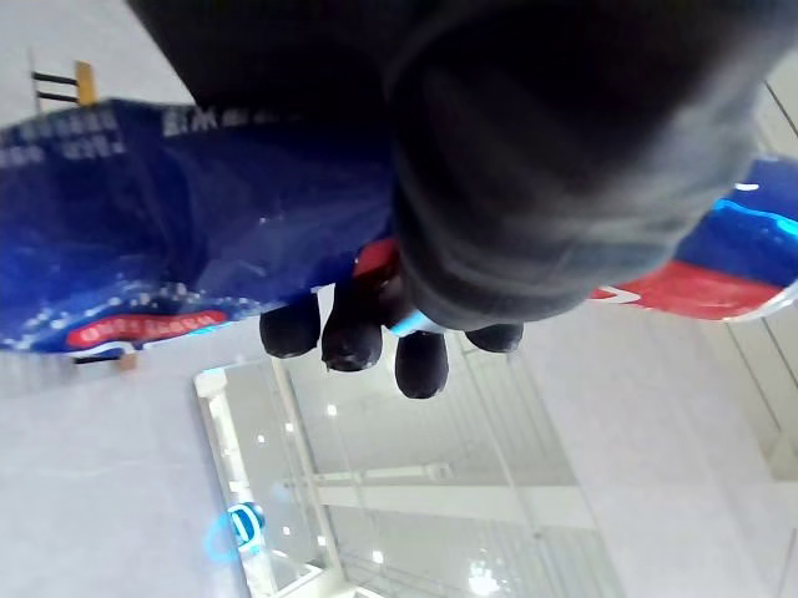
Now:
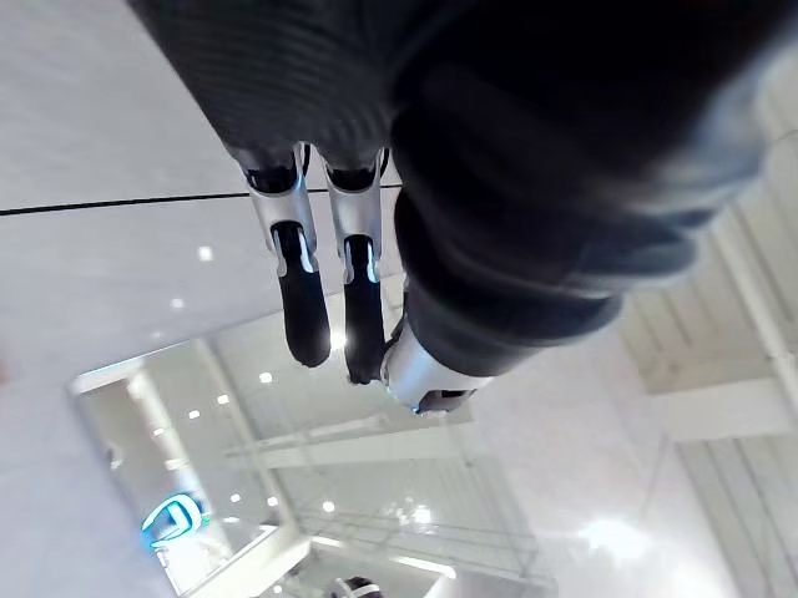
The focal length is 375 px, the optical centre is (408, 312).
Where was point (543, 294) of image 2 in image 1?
on the gripper
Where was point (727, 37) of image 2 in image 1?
on the gripper
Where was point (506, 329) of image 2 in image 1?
on the gripper
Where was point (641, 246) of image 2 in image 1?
on the gripper
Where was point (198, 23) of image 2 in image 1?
on the gripper
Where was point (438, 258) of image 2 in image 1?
on the gripper
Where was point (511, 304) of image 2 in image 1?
on the gripper
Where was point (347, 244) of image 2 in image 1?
moved
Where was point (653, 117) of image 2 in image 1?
on the gripper
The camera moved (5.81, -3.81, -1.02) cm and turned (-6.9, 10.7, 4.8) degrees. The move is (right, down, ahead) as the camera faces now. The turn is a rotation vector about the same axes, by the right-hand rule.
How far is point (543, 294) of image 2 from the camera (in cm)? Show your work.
In image 1: it moves with the camera, so can't triangulate
Depth ≈ 7.1 cm
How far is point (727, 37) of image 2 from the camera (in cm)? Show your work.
In image 1: it moves with the camera, so can't triangulate
Depth ≈ 4.0 cm
